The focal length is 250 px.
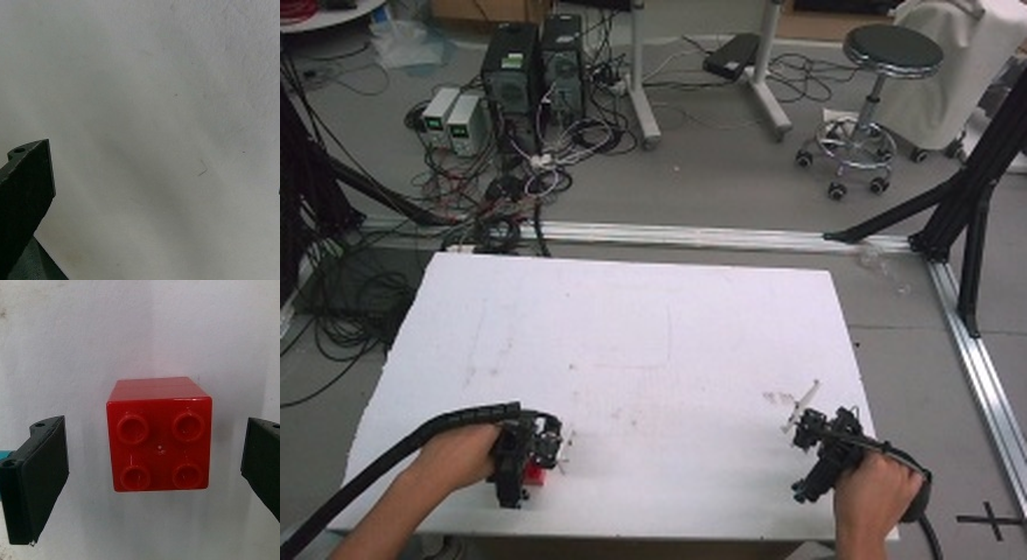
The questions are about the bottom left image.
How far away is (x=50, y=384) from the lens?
11.4cm

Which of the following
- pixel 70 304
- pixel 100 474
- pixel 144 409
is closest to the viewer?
pixel 144 409

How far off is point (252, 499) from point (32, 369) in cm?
12.5

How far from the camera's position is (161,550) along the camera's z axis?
141 mm

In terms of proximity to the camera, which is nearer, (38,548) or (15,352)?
(15,352)

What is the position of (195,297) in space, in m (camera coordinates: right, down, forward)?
(0.022, -0.049, 0.103)

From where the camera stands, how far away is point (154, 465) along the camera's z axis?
3.01 inches

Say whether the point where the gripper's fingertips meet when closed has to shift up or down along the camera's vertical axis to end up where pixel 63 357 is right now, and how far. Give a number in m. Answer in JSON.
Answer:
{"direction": "up", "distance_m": 0.035}

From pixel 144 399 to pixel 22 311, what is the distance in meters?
0.073

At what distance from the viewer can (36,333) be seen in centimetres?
10.8

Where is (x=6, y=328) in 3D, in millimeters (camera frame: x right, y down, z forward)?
(-58, -40, 107)

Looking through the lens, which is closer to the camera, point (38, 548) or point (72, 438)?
point (72, 438)

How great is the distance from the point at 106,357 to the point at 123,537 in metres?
0.097

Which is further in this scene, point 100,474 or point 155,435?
point 100,474

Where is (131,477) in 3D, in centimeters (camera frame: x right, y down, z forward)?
(-0.3, 1.8, 7.7)

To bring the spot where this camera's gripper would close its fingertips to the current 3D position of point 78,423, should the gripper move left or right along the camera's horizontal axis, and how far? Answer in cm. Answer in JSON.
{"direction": "left", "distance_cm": 3.5}

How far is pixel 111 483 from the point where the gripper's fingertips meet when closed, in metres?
0.036

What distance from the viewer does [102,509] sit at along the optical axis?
0.134m

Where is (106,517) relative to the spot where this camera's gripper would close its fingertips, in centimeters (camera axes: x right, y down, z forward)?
(-2.3, 4.5, 2.2)

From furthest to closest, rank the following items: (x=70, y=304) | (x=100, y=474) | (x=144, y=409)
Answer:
(x=100, y=474) → (x=70, y=304) → (x=144, y=409)

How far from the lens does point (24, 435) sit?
12.2 centimetres

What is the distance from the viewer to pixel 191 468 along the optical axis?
7.6 centimetres

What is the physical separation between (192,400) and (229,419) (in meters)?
0.055

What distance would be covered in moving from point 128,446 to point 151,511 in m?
0.073

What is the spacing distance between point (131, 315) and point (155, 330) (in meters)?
0.012

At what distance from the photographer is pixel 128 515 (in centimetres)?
13.5

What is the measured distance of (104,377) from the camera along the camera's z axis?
0.371 ft
